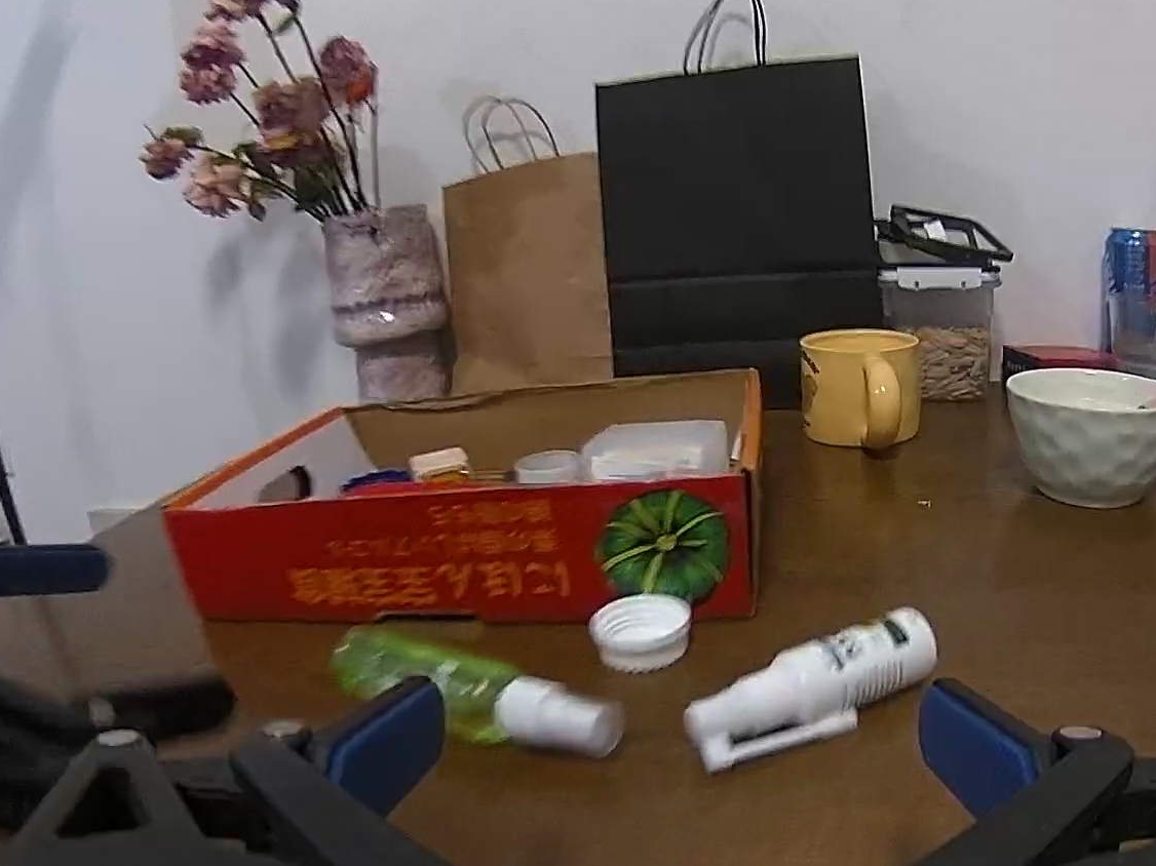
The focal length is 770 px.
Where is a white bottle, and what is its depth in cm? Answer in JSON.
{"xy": [811, 694], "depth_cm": 25.5}
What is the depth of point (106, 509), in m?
1.16
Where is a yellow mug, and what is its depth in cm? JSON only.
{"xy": [862, 379], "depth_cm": 54.1}
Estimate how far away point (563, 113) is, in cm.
74.2
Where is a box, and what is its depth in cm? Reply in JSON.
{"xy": [446, 550], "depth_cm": 34.0}
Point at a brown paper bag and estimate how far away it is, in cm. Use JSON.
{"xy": [526, 226], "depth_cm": 74.2}
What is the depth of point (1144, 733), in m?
0.23
